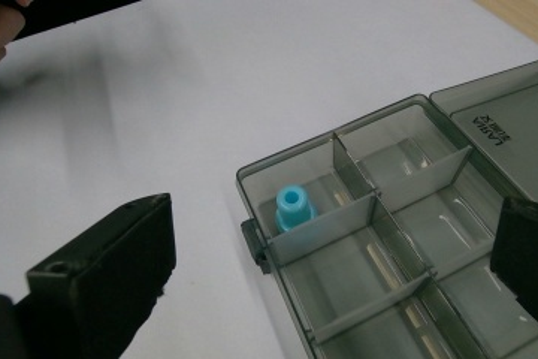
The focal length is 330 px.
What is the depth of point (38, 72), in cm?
33.0
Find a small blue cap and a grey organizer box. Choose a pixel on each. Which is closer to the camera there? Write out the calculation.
Small blue cap: at (295, 207), depth ≈ 17.5 cm
Grey organizer box: at (393, 292), depth ≈ 15.5 cm
Depths: 15.5 < 17.5
Closer: grey organizer box
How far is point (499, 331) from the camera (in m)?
0.168
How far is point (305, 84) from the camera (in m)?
0.279
